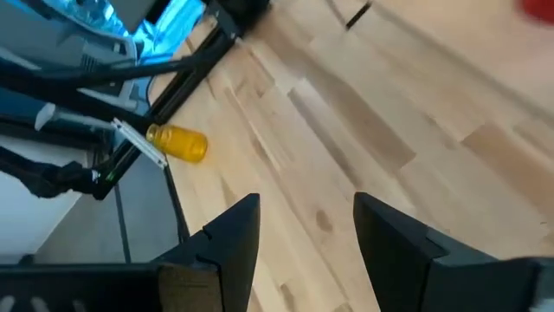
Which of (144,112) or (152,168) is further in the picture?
(152,168)

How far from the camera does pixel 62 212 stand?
2.986 m

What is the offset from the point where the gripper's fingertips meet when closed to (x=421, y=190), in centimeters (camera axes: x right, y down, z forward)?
(15.7, 2.1, 22.8)

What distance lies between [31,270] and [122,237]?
8.568 ft

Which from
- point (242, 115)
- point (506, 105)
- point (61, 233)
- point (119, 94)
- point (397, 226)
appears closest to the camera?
point (397, 226)

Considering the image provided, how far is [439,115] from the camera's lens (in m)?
0.347

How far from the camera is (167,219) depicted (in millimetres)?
1959

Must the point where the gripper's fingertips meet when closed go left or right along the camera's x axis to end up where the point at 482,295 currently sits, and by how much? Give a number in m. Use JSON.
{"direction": "right", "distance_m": 0.023}

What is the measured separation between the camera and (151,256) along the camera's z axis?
1952mm

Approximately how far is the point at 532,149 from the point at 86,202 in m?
3.383

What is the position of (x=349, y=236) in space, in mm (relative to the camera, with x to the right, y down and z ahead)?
(88, 105, 373)

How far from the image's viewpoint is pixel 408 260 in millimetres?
68

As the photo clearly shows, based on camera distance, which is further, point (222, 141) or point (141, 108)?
point (141, 108)

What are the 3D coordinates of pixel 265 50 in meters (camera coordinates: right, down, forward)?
(-0.035, -0.213, 0.562)

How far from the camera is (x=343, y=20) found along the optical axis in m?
0.471

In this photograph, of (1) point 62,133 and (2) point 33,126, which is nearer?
(2) point 33,126

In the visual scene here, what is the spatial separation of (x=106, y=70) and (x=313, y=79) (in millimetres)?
420

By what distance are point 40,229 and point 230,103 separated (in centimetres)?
359.5

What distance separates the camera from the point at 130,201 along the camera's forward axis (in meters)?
2.307

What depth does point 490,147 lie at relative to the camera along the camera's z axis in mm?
309

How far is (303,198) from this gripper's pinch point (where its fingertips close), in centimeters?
32.2

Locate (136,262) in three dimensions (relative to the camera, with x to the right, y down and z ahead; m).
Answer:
(-1.073, 0.770, 2.044)

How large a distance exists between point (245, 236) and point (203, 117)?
57.7 cm

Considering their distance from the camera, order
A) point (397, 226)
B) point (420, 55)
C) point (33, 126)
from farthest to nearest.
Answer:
1. point (33, 126)
2. point (420, 55)
3. point (397, 226)

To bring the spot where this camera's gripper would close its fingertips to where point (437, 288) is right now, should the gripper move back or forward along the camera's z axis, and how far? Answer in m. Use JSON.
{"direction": "back", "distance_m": 0.051}

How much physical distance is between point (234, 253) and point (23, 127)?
3.308m

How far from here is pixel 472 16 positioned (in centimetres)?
35.5
